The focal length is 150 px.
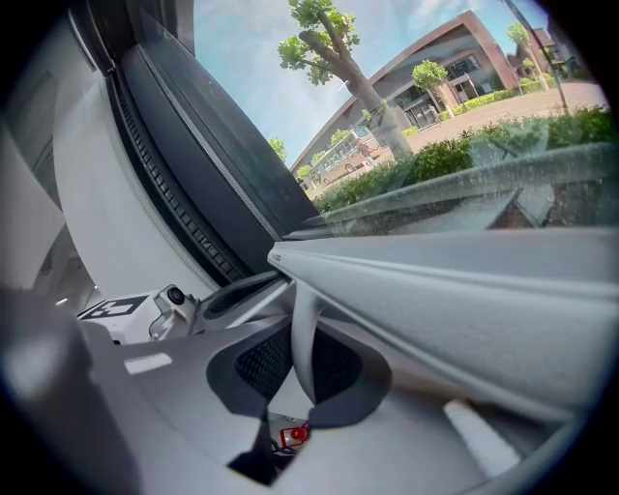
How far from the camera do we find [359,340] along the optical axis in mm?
67

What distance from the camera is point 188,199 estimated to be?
152 mm

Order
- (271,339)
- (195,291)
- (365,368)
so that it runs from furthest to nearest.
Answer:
(195,291)
(271,339)
(365,368)

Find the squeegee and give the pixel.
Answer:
[435, 279]

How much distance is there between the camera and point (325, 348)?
0.249ft

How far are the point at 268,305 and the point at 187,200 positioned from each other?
0.167 metres

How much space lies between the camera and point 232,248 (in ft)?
0.587

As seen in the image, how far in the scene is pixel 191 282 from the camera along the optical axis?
21.3 centimetres

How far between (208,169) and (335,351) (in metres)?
0.230

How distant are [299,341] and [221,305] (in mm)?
79

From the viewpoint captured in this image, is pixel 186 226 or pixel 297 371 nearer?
pixel 297 371

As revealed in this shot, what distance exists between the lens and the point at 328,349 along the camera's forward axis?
0.074 meters

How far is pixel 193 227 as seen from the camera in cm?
16.0

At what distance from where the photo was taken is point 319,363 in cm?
7.8

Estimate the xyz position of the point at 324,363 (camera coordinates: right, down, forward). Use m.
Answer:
(0.012, 0.074, 0.076)

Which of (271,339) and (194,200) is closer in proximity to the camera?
(271,339)

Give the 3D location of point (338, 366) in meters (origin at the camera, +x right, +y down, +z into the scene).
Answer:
(0.019, 0.070, 0.068)

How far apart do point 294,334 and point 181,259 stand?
23.8 cm
